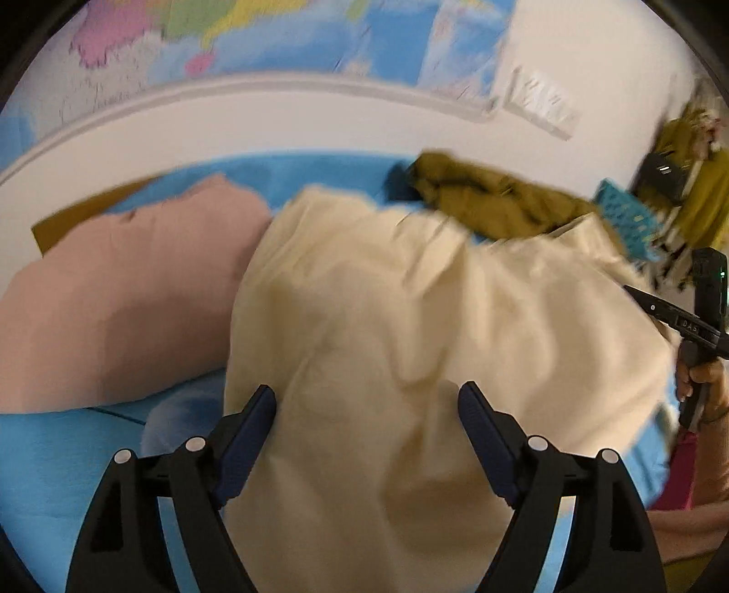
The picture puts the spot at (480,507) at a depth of 3 in.
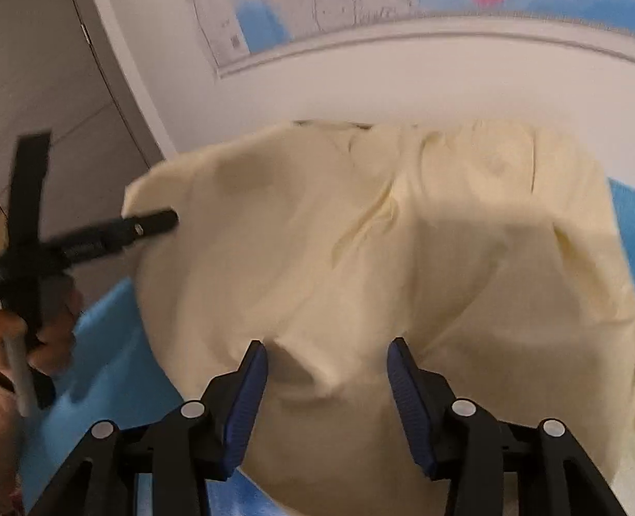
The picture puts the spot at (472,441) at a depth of 2 in.
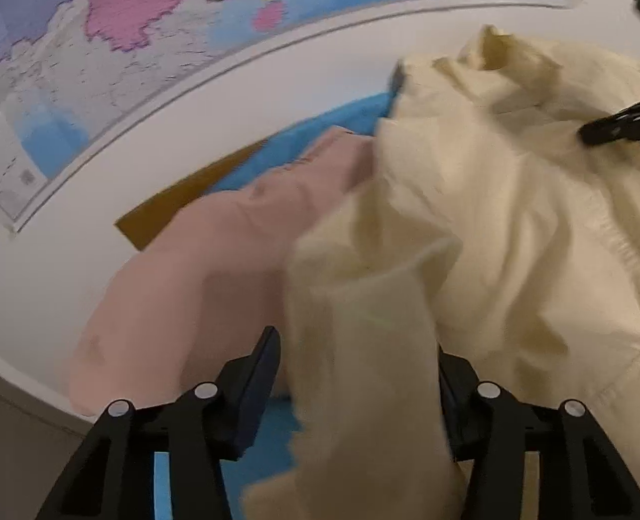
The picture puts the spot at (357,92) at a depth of 14 in.
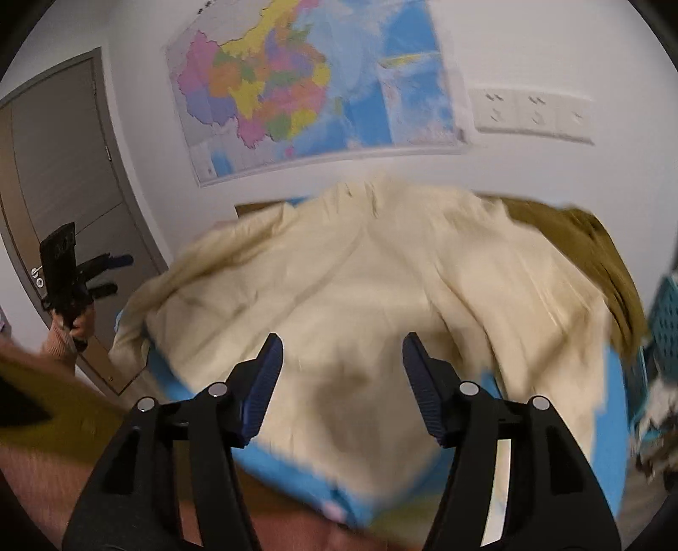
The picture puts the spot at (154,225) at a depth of 51 in.
